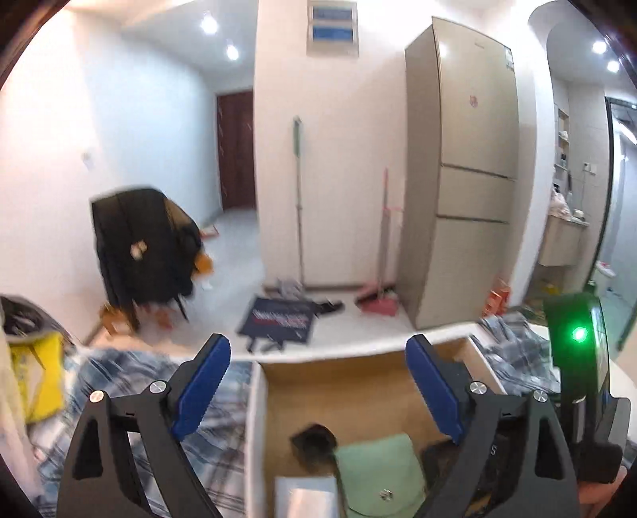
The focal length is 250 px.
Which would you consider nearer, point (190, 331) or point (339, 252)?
point (190, 331)

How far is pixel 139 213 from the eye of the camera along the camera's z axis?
0.980 meters

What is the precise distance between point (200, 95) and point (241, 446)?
4005 mm

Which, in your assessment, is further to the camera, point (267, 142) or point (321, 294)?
point (321, 294)

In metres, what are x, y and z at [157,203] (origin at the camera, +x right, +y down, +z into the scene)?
(-0.830, -0.340, 1.033)

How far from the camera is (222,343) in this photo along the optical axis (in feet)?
0.338

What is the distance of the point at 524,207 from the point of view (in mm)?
1124

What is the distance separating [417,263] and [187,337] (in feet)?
4.764

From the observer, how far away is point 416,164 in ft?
4.025

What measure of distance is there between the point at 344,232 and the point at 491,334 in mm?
1314

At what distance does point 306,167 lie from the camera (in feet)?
4.563

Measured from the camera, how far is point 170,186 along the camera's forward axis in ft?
7.590

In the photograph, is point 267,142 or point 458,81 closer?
point 458,81

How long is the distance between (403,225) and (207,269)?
1.642 metres

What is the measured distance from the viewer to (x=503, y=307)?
51.22 inches

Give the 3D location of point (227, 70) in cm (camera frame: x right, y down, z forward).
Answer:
(-139.8, -306.5, 264.6)

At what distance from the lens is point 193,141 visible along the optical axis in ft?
9.000
